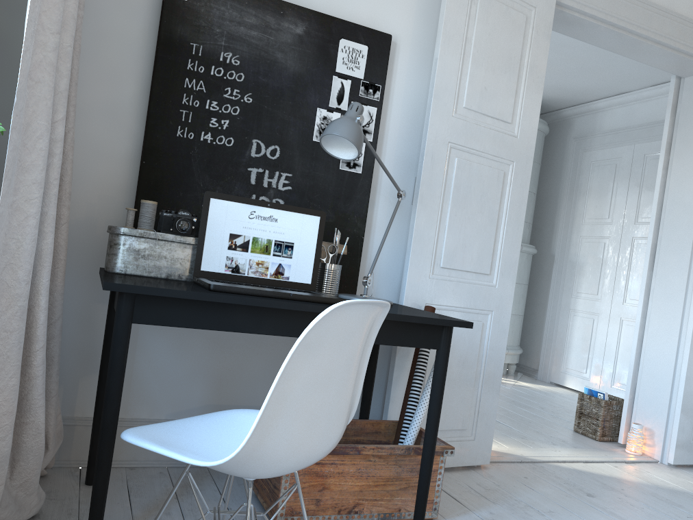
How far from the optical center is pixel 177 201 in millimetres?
2336

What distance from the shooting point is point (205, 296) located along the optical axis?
1679 mm

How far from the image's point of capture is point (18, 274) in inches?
58.2

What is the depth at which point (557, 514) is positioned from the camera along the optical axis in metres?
2.46

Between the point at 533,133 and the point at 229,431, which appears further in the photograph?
the point at 533,133

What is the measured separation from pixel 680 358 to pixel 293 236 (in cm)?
260

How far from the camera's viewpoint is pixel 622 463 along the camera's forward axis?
340 cm

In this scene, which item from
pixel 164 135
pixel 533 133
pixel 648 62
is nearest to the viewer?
pixel 164 135

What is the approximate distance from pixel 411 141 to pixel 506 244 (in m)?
0.67

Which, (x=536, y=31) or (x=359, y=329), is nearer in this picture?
(x=359, y=329)

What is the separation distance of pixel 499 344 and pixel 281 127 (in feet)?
4.77

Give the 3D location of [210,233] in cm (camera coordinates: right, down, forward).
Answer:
(-46, -9, 207)

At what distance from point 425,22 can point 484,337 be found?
148 centimetres

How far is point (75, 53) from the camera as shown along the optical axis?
76.5 inches

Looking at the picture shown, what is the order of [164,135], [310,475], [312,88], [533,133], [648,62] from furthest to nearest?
[648,62] → [533,133] → [312,88] → [164,135] → [310,475]

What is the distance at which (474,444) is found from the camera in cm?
289

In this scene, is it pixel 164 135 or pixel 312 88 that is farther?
pixel 312 88

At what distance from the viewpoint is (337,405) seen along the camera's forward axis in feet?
4.41

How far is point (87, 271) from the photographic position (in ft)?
7.47

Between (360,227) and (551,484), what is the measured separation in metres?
1.52

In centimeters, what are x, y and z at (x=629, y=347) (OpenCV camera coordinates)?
(245, 76, 523)

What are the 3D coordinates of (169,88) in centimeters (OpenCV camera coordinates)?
(-67, -65, 231)

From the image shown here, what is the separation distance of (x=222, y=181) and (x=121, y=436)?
4.16 feet
